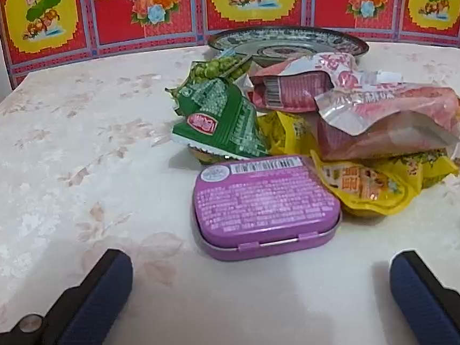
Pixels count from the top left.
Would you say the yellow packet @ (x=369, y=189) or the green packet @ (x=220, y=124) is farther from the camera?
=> the green packet
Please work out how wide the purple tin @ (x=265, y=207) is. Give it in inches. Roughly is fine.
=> 2 in
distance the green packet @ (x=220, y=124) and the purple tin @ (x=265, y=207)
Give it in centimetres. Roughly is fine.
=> 5 cm
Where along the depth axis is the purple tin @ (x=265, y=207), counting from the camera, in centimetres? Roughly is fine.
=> 12 cm
